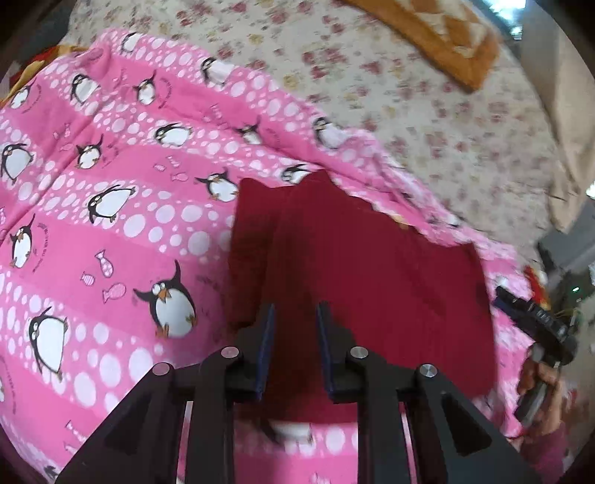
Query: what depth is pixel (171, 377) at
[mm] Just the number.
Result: 62
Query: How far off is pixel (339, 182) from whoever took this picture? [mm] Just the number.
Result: 326
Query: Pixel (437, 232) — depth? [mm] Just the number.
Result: 392
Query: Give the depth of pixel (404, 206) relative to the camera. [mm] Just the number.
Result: 368
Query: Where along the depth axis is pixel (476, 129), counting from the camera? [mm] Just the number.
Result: 334
